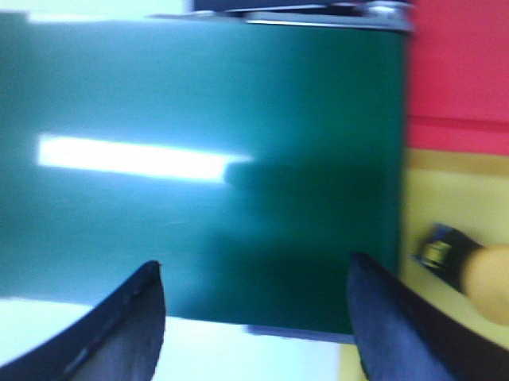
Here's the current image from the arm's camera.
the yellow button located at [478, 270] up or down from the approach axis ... Down
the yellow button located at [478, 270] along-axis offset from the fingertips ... 6 cm
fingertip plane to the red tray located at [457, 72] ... 17 cm
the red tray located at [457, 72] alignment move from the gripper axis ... Right: 13 cm, up: 5 cm
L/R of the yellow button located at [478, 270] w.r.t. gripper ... Right
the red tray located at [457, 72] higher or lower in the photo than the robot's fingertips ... Higher
